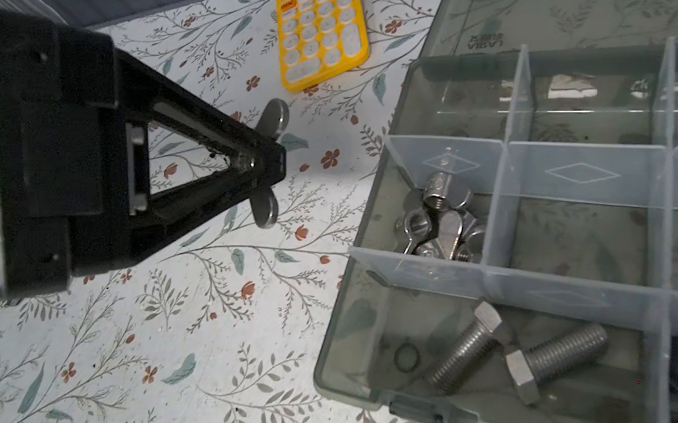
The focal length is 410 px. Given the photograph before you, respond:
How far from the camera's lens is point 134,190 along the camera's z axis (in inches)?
5.86

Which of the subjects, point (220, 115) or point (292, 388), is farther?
point (292, 388)

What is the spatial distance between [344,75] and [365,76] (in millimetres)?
21

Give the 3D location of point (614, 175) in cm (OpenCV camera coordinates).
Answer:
(13.8, -1.7, 18.6)

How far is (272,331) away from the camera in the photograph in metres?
0.290

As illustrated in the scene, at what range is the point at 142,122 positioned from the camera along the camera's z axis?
14.8 cm

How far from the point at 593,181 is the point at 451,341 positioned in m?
0.113

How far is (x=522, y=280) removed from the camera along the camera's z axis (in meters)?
0.172

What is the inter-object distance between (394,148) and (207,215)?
4.48 inches

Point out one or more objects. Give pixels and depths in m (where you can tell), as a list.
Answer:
- silver wing nut [274, 120]
- yellow calculator [321, 21]: 0.395 m

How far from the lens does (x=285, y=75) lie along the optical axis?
1.284 ft

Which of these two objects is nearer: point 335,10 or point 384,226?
point 384,226

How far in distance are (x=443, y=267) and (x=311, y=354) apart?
116mm

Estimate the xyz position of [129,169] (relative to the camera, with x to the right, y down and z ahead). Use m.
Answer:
(-0.061, -0.012, 0.140)

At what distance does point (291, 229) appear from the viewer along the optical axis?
32.1 cm

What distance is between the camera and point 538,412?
18.9cm

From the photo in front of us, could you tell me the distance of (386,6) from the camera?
386mm

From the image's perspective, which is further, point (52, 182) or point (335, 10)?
point (335, 10)
